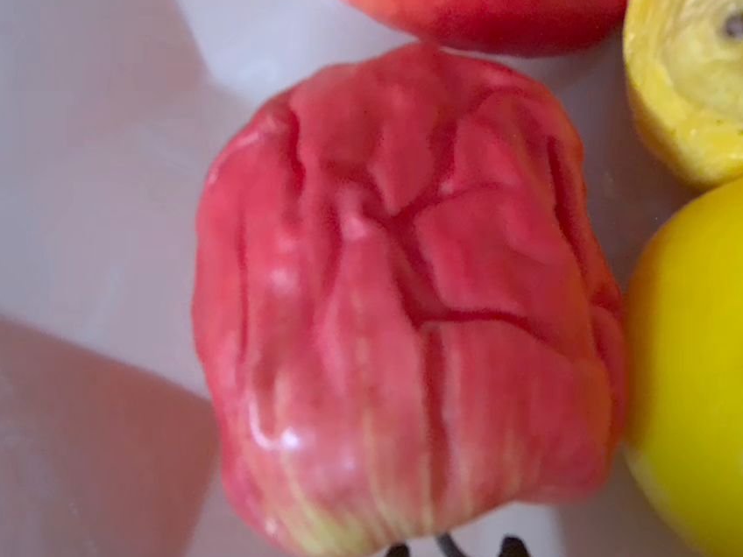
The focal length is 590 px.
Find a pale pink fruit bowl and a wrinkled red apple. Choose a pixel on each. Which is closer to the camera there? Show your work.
Pale pink fruit bowl: pixel (86, 5), depth ~ 11.9 cm
Wrinkled red apple: pixel (407, 298), depth ~ 7.0 cm
Compare the depths: 7.0 < 11.9
Closer to the camera: wrinkled red apple
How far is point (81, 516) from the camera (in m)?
0.106
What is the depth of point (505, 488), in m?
0.071
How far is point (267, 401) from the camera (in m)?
0.068
